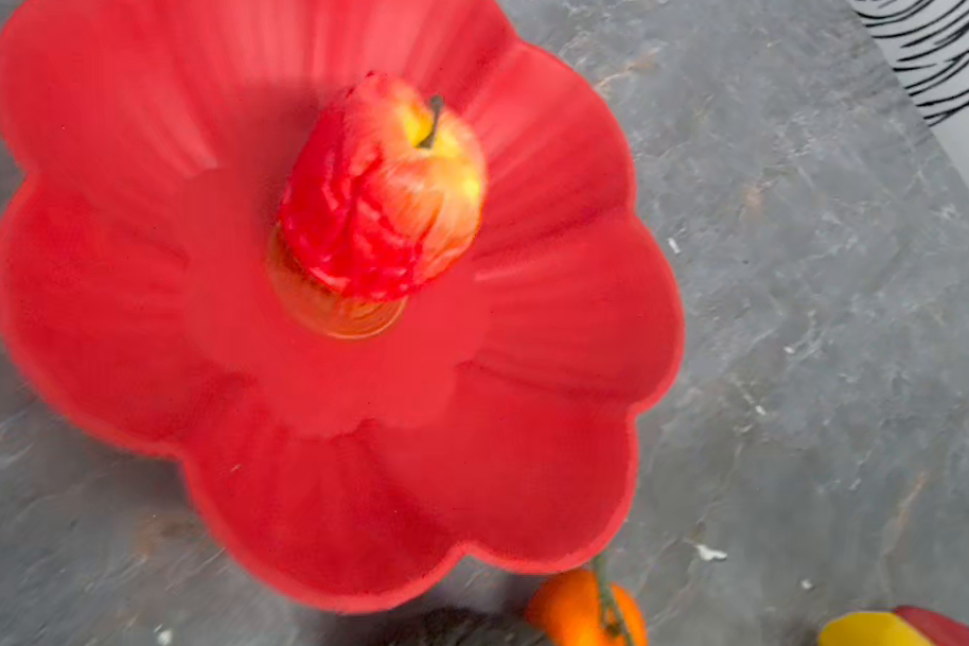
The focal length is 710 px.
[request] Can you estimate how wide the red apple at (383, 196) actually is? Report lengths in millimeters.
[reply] 66 millimeters
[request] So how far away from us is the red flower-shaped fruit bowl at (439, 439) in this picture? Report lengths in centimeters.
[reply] 27.0 centimeters
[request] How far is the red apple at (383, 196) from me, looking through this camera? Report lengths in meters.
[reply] 0.233 meters
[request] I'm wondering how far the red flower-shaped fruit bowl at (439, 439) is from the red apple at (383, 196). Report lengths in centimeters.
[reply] 9.0 centimeters
